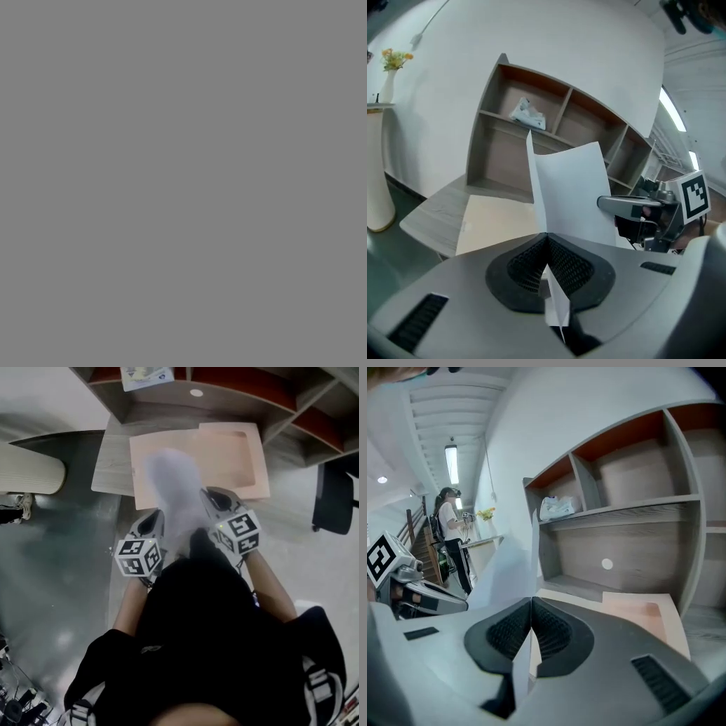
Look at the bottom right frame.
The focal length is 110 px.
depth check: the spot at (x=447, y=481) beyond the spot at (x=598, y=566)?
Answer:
Yes
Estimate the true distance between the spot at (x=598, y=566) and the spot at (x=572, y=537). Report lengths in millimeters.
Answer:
Roughly 190 mm
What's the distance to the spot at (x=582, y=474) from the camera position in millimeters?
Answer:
Roughly 307 mm
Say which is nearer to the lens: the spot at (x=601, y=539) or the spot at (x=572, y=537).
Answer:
The spot at (x=601, y=539)
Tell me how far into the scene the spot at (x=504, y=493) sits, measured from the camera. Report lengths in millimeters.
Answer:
Roughly 1051 mm
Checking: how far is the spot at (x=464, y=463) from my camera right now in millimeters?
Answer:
Roughly 1570 mm
